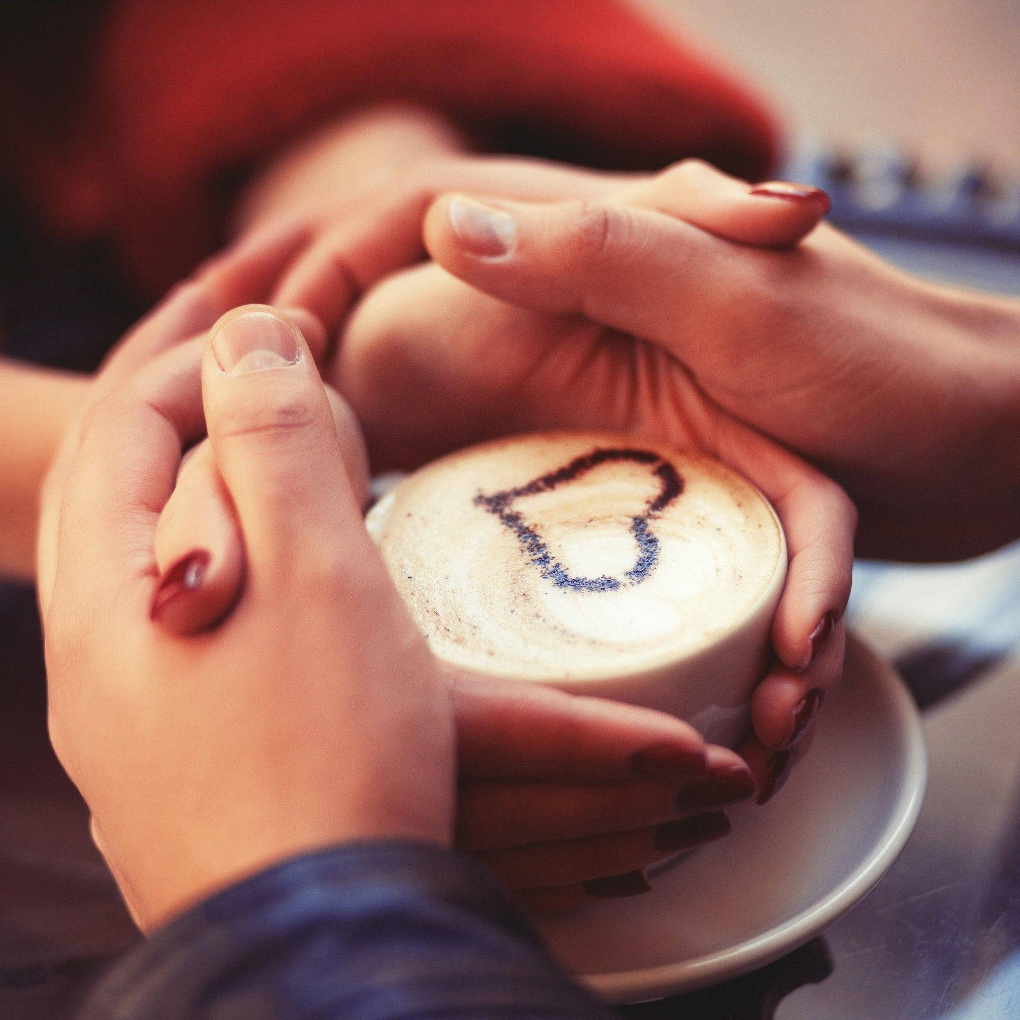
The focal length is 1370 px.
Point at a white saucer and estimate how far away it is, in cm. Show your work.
Pixel: (770, 856)
Edges: (605, 996), (920, 727)
Size in the image = sqrt((920 - 605)^2 + (996 - 727)^2) = 414 px
Physical size: about 9.4 cm
Distance from the camera = focal length * physical size / size in the image = 1370 * 9.4 / 414 = 31.1 cm
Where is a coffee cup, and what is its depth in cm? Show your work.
Pixel: (593, 570)
Edges: (370, 512), (770, 616)
Size in the image = sqrt((770 - 370)^2 + (616 - 512)^2) = 413 px
Physical size: about 10.0 cm
Distance from the camera = focal length * physical size / size in the image = 1370 * 10.0 / 413 = 33.2 cm
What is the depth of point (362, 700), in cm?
26.1
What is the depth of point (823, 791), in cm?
33.0
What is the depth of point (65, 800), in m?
0.37
